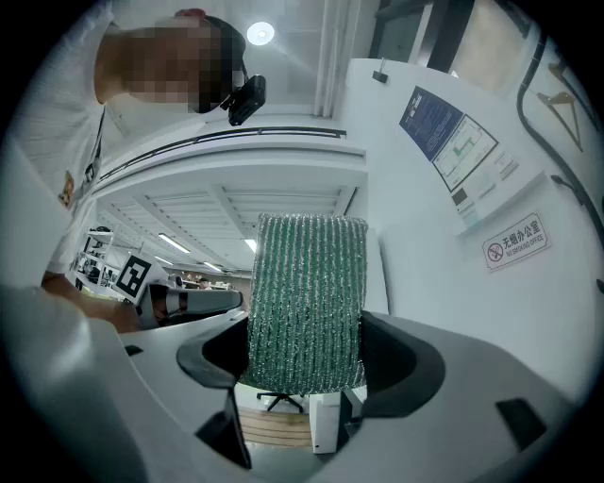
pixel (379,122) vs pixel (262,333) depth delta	95.1 centimetres
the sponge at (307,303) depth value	9.4 centimetres
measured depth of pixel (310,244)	10.6 centimetres
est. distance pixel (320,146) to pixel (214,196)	160.1 centimetres
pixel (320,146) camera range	141.6 centimetres
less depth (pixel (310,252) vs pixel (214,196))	pixel (310,252)
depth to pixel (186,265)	515.5 centimetres
